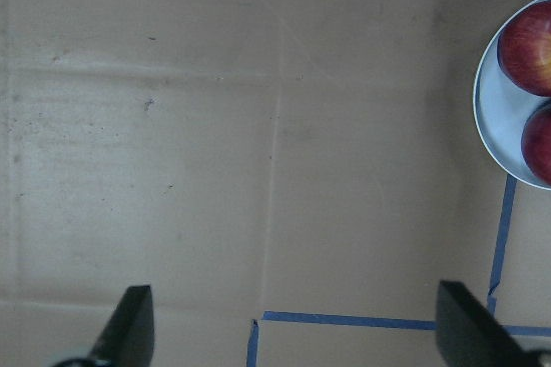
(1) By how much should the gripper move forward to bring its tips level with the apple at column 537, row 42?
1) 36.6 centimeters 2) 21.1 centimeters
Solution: 2) 21.1 centimeters
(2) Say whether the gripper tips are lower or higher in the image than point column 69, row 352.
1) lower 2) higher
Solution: 2) higher
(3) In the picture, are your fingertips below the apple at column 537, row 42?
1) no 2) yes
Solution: 2) yes
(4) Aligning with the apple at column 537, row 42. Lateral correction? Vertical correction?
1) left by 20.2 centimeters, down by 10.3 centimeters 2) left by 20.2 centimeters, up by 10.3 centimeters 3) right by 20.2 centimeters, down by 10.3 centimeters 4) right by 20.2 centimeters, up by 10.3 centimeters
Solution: 4) right by 20.2 centimeters, up by 10.3 centimeters
